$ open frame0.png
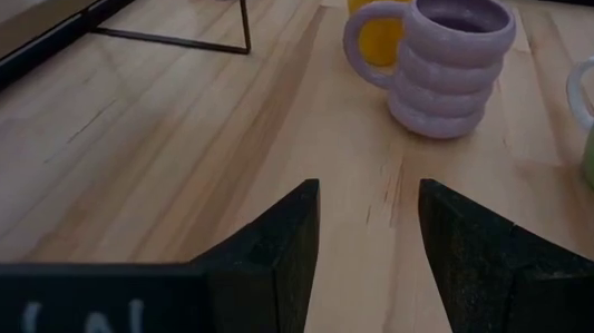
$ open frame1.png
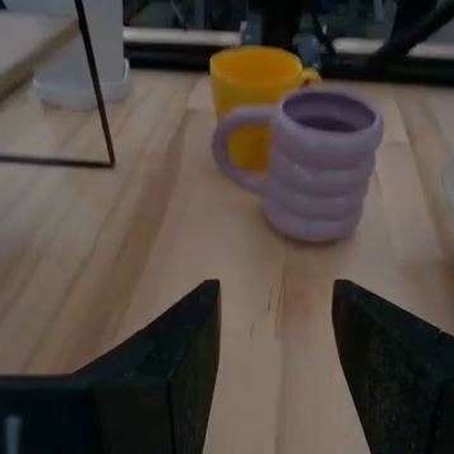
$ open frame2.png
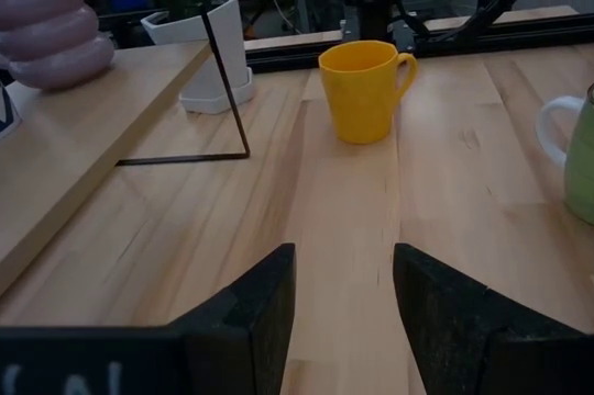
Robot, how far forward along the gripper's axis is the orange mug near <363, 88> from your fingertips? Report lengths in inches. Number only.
11.9
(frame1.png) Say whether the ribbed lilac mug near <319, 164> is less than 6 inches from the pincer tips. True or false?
False.
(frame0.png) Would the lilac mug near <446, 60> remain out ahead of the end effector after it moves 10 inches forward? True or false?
False.
